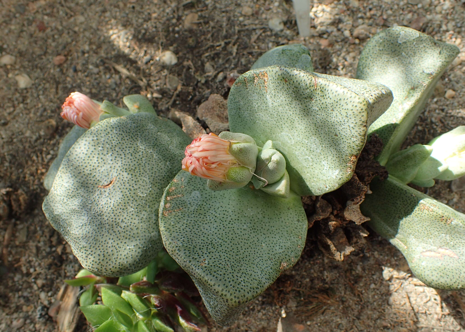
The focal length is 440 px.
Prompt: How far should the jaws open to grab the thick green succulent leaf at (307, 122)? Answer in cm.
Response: 5.6 cm

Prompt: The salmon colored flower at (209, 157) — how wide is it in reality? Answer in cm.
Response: 1.9 cm

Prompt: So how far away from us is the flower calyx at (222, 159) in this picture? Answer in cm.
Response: 16.0 cm

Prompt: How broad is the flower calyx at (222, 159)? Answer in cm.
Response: 2.1 cm

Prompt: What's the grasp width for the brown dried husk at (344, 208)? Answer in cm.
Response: 3.2 cm

